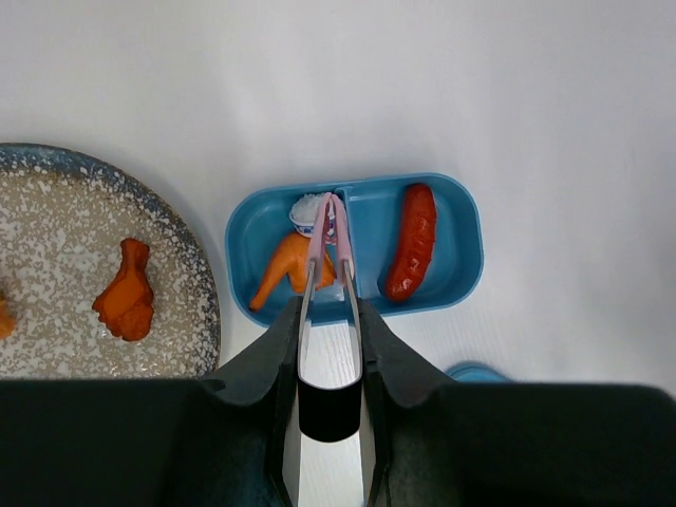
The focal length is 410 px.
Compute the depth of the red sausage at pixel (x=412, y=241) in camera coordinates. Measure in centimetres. 32.0 centimetres
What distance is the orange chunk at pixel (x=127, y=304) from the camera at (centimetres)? 28.7 centimetres
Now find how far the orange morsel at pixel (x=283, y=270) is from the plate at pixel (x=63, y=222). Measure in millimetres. 170 millimetres
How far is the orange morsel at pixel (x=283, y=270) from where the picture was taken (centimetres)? 30.9 centimetres
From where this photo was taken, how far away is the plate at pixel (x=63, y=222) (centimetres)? 30.7 centimetres
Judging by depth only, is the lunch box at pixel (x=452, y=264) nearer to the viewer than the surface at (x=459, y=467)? No
